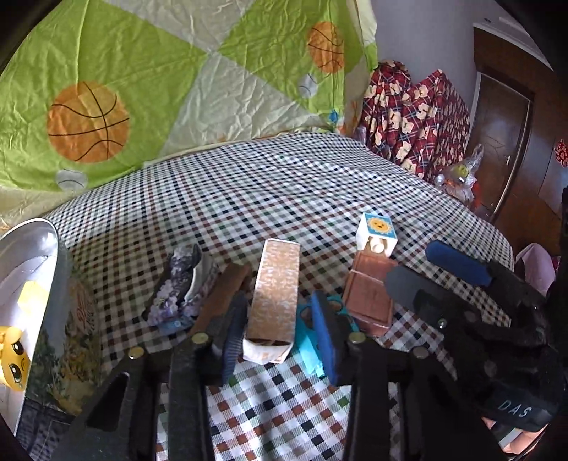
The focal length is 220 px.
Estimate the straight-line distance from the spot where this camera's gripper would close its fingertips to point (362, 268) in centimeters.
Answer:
8.6

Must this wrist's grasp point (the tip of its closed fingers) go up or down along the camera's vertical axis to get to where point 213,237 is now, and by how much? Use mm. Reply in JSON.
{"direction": "up", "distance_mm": 40}

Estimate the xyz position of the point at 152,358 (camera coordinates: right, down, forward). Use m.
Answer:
(-0.049, 0.045, 0.065)

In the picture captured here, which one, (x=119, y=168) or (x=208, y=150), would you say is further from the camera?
(x=208, y=150)

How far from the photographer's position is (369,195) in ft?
1.01

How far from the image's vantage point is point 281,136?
47.5 cm

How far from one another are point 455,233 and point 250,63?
1.602ft

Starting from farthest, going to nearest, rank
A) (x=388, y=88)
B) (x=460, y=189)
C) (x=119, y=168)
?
(x=460, y=189) > (x=388, y=88) > (x=119, y=168)

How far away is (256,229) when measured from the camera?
232 millimetres

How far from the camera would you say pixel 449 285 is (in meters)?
0.18

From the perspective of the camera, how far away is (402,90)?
562 mm

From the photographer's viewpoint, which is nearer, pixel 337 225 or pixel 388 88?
pixel 337 225

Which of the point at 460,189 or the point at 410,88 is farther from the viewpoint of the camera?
the point at 460,189

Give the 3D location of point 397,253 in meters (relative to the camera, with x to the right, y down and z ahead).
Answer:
(0.132, 0.012, 0.214)

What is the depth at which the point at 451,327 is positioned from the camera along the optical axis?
0.07 metres

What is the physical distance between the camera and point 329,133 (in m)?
0.50

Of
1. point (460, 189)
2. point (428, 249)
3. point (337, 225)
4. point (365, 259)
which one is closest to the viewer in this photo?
point (428, 249)

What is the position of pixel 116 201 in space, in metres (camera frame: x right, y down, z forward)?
(-0.252, -0.065, 0.266)

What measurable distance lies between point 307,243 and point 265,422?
0.544 feet

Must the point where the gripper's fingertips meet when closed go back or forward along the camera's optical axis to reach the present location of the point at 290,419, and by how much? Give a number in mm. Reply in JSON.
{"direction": "back", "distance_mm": 31}

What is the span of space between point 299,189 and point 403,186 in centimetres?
20.8

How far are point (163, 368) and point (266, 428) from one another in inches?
3.07

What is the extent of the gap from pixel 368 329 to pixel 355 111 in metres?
0.72

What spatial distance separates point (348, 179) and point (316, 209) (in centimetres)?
12.6

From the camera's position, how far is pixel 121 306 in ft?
0.48

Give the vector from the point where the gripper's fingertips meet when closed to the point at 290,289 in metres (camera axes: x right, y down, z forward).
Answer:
(0.007, -0.009, -0.013)

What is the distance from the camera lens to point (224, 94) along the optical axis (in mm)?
347
